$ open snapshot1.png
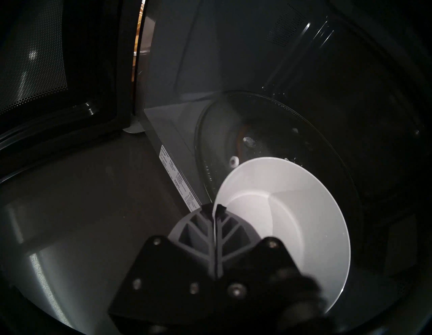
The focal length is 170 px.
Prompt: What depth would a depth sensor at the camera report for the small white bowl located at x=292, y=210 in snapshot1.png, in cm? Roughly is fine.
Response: 16cm

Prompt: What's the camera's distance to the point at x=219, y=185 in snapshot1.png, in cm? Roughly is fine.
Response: 18cm

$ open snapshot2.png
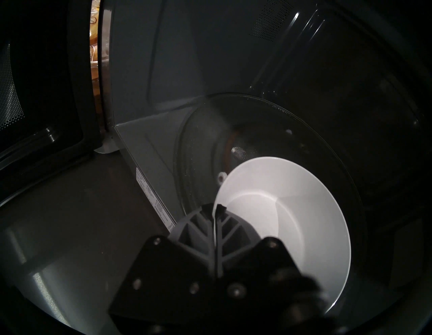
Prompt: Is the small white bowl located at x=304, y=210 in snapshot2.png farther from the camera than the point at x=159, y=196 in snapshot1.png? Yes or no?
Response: no

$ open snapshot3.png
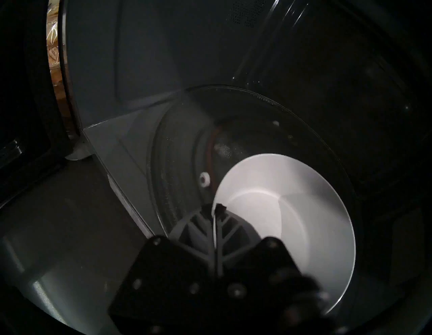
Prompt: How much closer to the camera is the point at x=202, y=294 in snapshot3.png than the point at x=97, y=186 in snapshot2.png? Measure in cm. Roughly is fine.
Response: 13cm

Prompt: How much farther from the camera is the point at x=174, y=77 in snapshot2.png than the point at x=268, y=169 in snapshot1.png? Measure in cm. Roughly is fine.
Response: 3cm

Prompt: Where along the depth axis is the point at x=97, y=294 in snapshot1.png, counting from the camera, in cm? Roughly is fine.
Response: 12cm

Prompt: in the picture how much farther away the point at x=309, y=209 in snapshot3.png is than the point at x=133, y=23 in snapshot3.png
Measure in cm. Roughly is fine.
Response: 4cm

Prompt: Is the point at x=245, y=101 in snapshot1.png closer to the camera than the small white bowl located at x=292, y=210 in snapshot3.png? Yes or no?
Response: no

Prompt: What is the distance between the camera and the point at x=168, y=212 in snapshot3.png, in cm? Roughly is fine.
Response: 14cm

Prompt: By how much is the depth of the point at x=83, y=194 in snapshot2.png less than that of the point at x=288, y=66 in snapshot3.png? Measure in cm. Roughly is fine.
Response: 13cm

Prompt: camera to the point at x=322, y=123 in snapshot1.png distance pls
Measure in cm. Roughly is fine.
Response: 35cm

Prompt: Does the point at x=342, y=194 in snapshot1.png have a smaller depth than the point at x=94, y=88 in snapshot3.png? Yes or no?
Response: no

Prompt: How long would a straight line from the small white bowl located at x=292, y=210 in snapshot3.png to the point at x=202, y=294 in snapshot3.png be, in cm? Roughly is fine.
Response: 15cm

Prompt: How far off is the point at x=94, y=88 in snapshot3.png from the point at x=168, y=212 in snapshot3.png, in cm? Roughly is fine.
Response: 13cm

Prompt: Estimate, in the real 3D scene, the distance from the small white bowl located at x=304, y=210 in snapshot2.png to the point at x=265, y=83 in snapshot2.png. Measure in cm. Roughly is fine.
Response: 29cm

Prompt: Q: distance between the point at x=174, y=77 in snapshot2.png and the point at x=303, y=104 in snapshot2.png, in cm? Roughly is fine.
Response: 28cm

